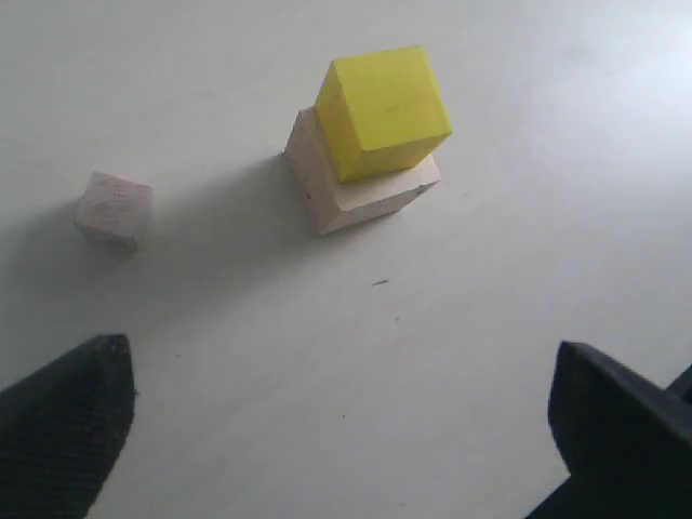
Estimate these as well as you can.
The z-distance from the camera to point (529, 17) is 53.5 cm.
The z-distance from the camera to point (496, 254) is 46.7 cm.
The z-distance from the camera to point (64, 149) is 39.6 cm.
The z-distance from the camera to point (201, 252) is 40.3 cm.
